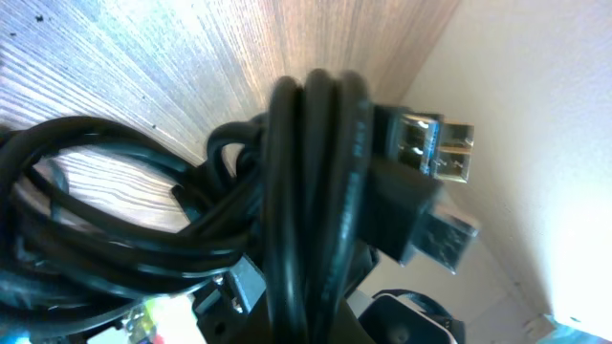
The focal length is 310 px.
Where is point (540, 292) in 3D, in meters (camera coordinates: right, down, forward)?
(0.639, 0.328, 0.838)

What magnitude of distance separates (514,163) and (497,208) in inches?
7.72

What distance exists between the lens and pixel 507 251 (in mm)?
871

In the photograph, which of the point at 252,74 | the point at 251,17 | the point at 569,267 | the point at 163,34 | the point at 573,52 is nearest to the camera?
the point at 163,34

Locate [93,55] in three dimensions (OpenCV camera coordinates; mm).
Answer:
(-162, -89, 233)

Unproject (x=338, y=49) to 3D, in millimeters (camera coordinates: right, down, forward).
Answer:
(44, -173, 432)

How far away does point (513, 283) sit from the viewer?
910 mm

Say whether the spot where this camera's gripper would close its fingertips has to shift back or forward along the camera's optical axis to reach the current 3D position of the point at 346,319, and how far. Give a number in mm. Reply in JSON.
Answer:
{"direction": "back", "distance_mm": 33}

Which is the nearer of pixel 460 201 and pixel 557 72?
pixel 557 72

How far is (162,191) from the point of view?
1.716 feet

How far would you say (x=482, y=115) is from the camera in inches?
25.21

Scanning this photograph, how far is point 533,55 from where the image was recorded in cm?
46.8

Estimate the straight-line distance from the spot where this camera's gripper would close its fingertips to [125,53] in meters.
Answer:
0.24

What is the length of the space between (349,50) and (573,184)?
18.10 inches

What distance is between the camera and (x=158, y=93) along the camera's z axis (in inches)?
12.14

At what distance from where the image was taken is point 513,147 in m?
0.61

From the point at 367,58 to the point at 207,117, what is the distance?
0.28m

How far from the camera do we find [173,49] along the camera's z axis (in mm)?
270

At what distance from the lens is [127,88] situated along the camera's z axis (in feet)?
0.91

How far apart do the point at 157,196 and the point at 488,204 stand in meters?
0.79

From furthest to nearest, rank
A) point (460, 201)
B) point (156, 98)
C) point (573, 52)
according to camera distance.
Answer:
point (460, 201) → point (573, 52) → point (156, 98)

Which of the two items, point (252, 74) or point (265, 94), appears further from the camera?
point (265, 94)

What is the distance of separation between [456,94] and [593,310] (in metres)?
0.57

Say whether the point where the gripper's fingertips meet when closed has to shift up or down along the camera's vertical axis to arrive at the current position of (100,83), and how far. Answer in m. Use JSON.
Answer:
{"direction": "up", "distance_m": 0.109}

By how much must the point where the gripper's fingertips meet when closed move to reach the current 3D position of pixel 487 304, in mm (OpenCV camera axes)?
(528, 350, 801)

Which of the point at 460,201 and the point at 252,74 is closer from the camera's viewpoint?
the point at 252,74

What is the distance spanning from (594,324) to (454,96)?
62.6 cm
